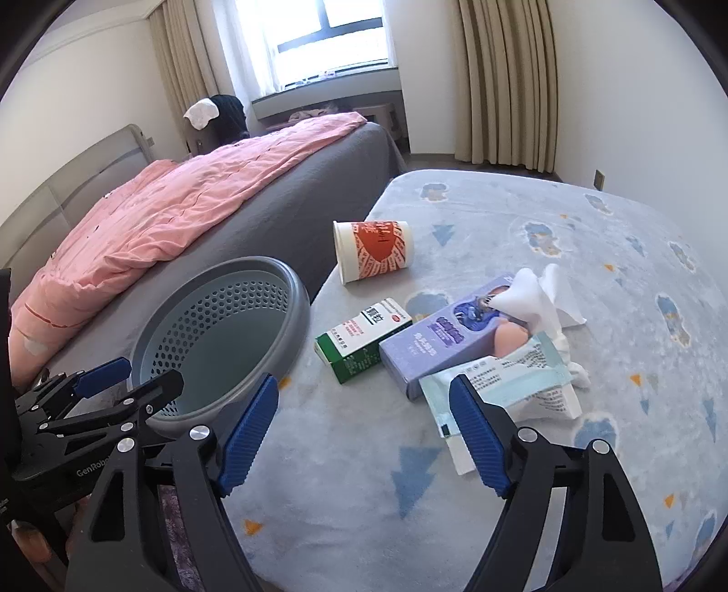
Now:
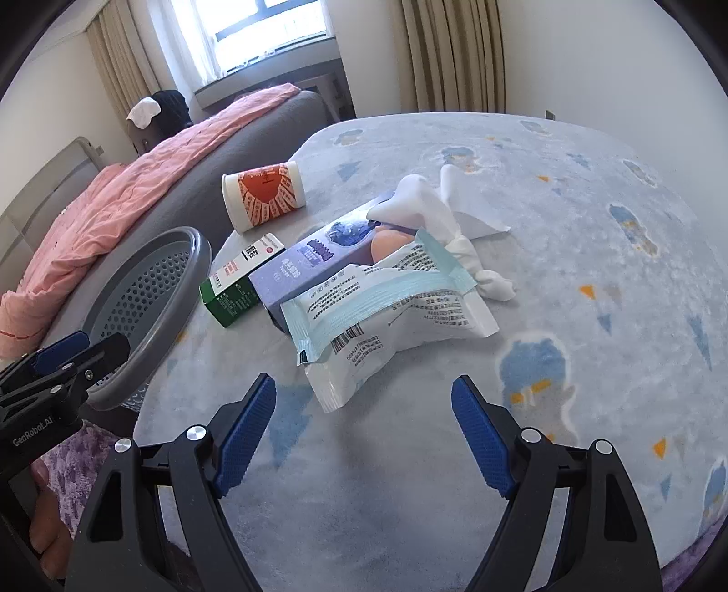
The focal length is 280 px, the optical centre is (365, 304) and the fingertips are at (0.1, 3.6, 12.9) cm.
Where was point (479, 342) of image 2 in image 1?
[565, 421]
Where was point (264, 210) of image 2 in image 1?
[375, 267]
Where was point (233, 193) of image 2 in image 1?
[348, 246]
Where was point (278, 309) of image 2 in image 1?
[416, 382]
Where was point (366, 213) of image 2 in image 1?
[485, 298]
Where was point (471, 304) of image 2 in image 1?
[566, 394]
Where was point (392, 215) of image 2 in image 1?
[512, 308]
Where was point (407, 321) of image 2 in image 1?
[527, 406]
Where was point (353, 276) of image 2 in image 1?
[493, 367]
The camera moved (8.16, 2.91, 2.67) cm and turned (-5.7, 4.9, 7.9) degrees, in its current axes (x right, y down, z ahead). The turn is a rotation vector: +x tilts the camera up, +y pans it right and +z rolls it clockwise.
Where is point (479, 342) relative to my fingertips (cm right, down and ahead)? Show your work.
Match in image 1: (565, 421)
Lens distortion: too large to triangulate
Depth by eye ≈ 16.2 cm
Right of the camera ≈ 7.1 cm
Down from the camera ≈ 2.3 cm
Offset = (right, down, depth) - fingertips = (7.1, 2.3, 16.2) - (0.1, 3.6, 12.9) = (7.0, -1.3, 3.3) cm
Would closing now pinch that exact spot? no
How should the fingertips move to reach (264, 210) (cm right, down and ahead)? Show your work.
Match in image 1: (375, 267)
Lens distortion: too large to triangulate
Depth by eye ≈ 26.2 cm
Right of the camera ≈ -10.3 cm
Down from the camera ≈ -9.7 cm
Offset = (right, down, depth) - fingertips = (-10.3, -9.7, 26.2) - (0.1, 3.6, 12.9) = (-10.4, -13.3, 13.3) cm
Would closing now pinch that exact spot? no
